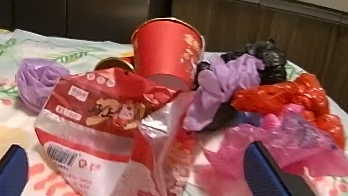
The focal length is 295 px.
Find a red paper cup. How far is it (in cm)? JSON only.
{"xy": [168, 52], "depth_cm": 28.8}
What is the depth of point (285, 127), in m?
0.192
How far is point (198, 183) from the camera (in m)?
0.240
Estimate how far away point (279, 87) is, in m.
0.290
